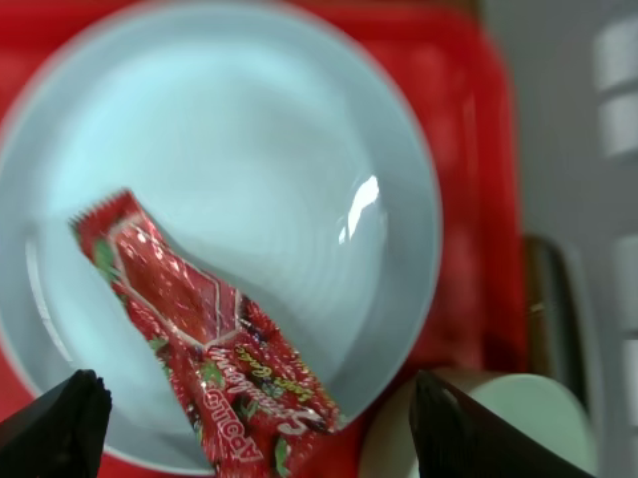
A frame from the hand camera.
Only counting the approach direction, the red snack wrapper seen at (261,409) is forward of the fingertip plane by 5 centimetres.
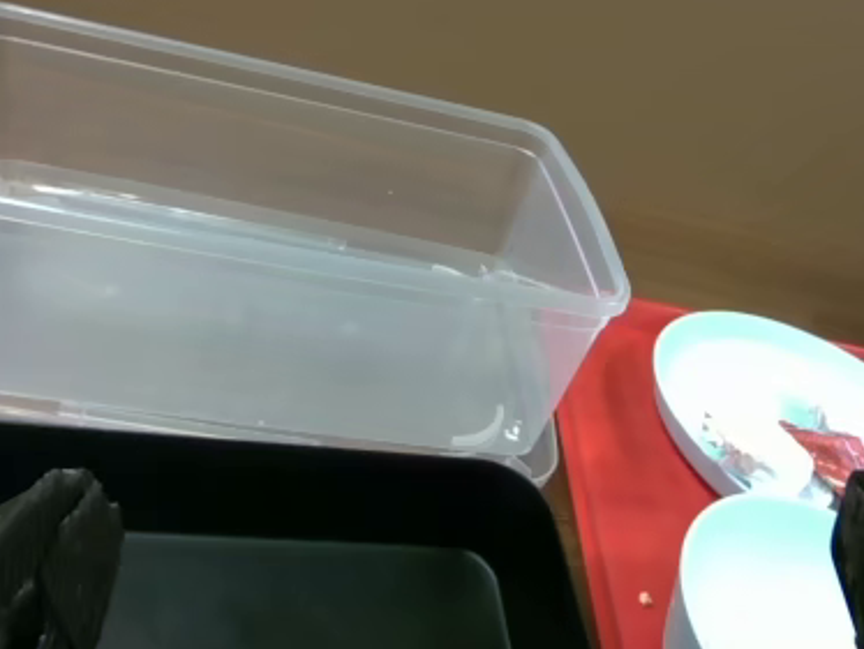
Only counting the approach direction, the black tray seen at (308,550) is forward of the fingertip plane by 13 centimetres.
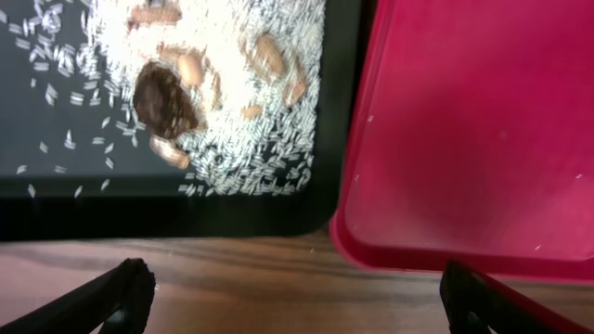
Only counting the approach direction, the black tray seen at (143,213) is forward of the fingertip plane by 9 centimetres.
